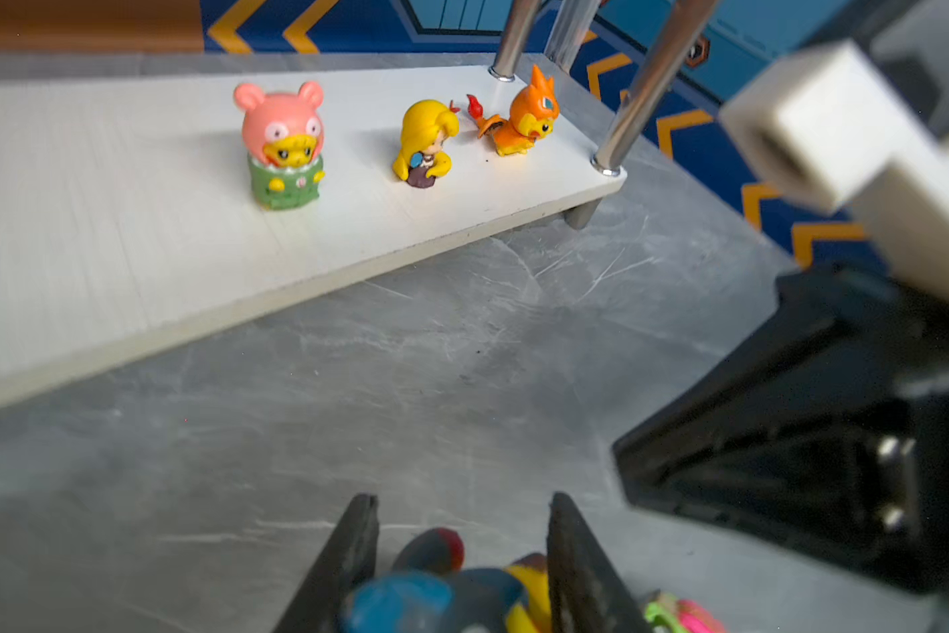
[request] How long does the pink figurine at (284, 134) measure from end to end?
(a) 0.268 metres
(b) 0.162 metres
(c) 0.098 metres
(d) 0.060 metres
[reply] (d)
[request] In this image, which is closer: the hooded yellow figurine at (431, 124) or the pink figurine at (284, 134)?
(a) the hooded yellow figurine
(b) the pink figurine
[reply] (b)
